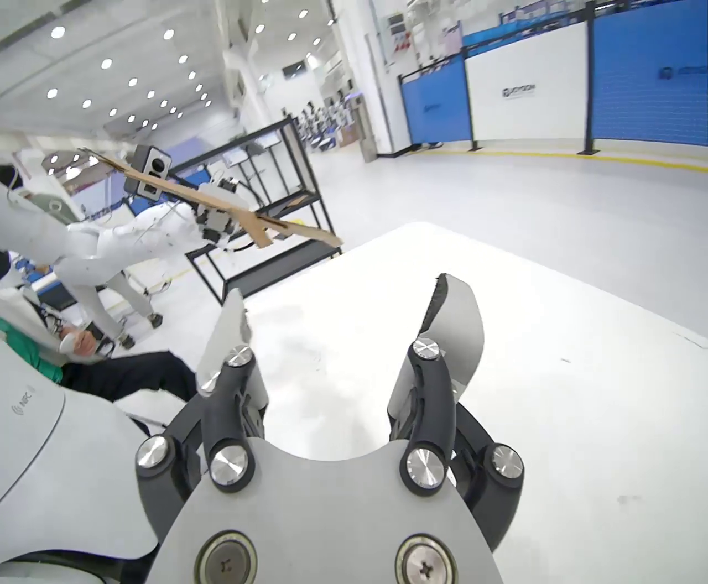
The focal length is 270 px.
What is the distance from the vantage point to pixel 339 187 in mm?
4236

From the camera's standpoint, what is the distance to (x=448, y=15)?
3.546 m

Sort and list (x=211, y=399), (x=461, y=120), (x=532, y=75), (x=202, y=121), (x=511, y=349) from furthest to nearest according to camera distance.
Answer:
(x=202, y=121)
(x=461, y=120)
(x=532, y=75)
(x=511, y=349)
(x=211, y=399)

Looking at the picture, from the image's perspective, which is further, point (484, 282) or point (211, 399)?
point (484, 282)

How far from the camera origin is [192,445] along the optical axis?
7.5 centimetres

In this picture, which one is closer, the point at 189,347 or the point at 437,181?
the point at 189,347

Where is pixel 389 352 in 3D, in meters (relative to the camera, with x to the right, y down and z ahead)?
(0.097, 0.104, 0.435)

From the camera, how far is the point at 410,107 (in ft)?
12.511

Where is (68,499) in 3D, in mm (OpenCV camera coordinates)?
(-262, 213, 256)

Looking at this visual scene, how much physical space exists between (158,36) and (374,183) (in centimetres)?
421.6

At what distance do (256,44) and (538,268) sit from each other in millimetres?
6353

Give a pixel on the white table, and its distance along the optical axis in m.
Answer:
(498,343), 0.370 m

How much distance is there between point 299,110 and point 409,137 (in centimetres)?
243.1

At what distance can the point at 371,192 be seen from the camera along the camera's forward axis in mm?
3466

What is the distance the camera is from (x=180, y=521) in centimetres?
5.3

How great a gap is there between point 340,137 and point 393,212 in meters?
3.321

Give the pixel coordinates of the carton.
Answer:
(221, 207)

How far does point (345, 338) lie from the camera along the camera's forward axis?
0.501 m

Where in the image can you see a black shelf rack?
[284,273]

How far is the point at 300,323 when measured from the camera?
59.3 centimetres
